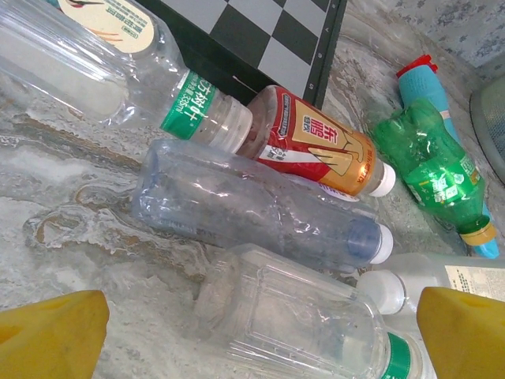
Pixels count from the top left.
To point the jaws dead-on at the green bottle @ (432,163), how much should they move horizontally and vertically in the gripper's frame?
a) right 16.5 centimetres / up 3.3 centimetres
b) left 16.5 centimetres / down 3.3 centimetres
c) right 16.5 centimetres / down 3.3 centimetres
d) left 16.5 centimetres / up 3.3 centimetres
c) right 16.5 centimetres / down 3.3 centimetres
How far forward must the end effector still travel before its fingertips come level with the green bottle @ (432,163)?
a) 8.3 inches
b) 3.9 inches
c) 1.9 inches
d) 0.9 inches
a) 8.3 inches
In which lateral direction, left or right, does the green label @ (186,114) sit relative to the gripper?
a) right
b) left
b) left
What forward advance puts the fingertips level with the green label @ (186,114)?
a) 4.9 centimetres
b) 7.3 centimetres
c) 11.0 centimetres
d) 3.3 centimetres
c) 11.0 centimetres
